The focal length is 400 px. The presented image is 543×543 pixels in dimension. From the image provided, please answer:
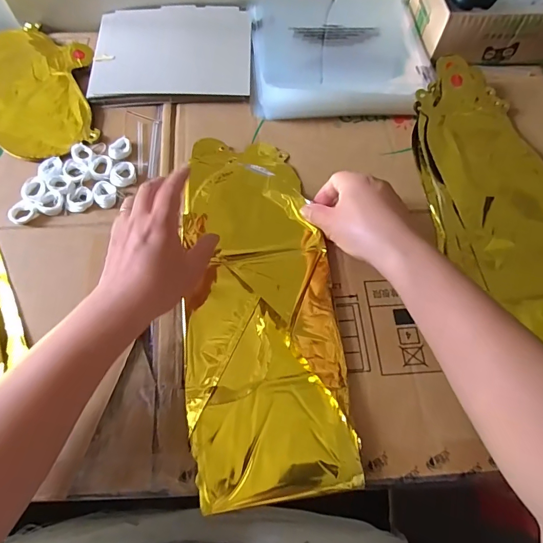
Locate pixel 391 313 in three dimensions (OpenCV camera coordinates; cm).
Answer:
(11.5, 3.8, 39.6)

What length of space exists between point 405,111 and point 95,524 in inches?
24.31

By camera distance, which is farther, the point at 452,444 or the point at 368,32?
the point at 368,32

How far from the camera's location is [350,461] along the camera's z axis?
340mm

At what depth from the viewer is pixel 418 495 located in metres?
0.595

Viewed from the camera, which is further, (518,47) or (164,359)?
(518,47)

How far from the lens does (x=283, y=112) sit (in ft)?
1.573

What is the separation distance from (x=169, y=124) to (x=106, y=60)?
0.134 m

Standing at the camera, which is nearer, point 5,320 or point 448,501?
point 5,320

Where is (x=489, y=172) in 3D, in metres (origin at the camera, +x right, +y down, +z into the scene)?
(0.242, -0.114, 0.450)

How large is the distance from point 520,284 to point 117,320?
0.382m

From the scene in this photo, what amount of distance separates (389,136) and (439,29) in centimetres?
15.6

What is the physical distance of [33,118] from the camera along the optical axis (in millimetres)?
459

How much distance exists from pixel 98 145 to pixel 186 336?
0.259 metres

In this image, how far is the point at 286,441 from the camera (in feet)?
1.144

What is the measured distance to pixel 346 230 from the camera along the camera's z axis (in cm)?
34.0

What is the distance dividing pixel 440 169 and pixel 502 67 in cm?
23.1

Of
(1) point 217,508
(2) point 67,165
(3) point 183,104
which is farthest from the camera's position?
(3) point 183,104

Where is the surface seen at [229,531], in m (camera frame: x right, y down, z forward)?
(-0.051, 0.298, 0.480)

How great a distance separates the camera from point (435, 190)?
0.440 meters

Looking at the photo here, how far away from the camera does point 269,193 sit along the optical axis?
425 mm

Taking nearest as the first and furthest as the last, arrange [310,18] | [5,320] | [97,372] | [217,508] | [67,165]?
[97,372], [217,508], [5,320], [67,165], [310,18]

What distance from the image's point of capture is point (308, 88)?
47.8 cm
